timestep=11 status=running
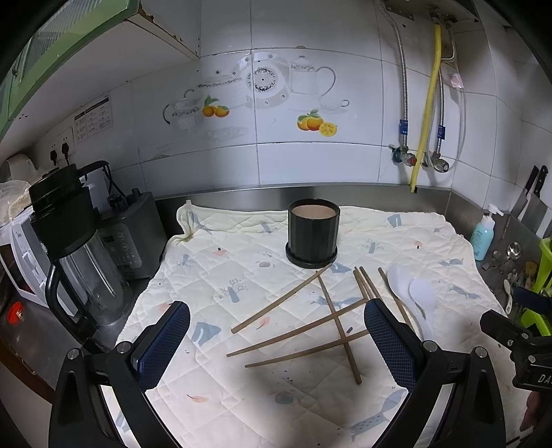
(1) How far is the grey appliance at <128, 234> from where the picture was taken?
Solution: Around 34.7cm
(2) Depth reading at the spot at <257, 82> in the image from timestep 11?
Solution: Around 39.7cm
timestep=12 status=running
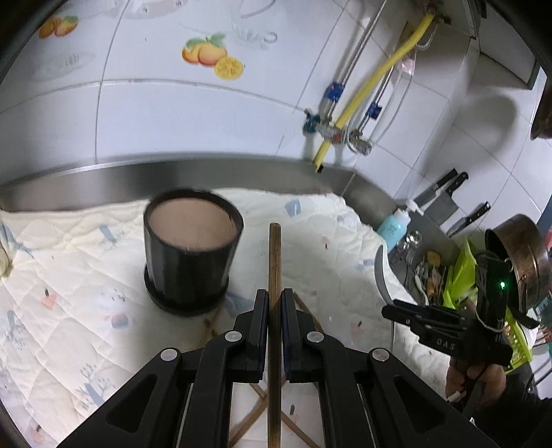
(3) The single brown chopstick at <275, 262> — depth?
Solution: Around 12.3cm
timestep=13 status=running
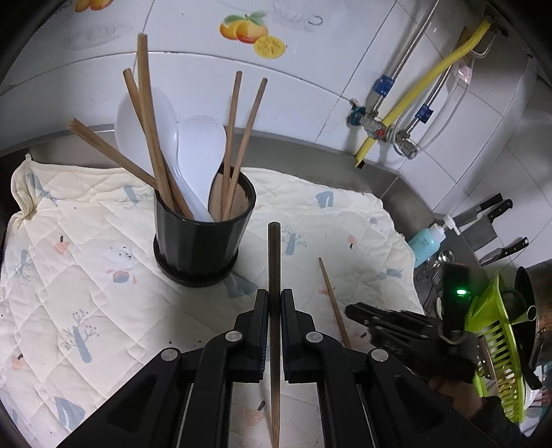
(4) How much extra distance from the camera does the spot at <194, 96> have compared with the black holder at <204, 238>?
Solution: Around 5.4cm
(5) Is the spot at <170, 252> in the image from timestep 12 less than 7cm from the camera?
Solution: No
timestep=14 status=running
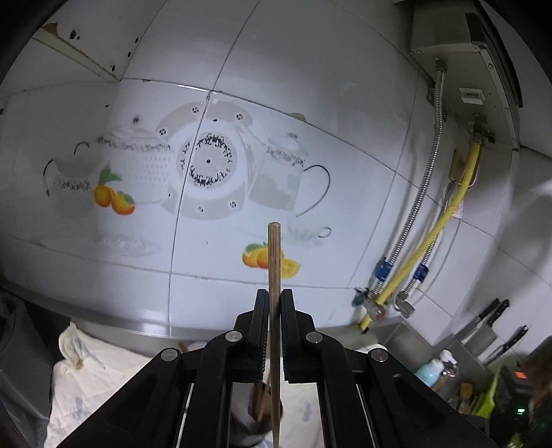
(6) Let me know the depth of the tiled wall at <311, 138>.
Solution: Around 26.5cm
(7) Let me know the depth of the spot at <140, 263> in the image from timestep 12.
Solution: Around 24.7cm
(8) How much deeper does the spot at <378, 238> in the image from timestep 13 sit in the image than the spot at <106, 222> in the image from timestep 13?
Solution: Around 21.0cm
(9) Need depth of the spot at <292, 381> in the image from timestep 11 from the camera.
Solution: Around 23.2cm
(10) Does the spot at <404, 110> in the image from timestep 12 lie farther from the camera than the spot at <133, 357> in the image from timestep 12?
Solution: Yes
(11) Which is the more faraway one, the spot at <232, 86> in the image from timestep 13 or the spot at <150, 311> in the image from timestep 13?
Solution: The spot at <232, 86> in the image from timestep 13
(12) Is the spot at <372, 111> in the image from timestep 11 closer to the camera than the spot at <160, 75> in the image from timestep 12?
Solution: No
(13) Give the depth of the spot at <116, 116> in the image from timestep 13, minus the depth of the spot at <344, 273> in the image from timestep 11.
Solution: -29.4cm
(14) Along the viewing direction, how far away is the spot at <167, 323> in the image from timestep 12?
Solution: Around 20.9cm
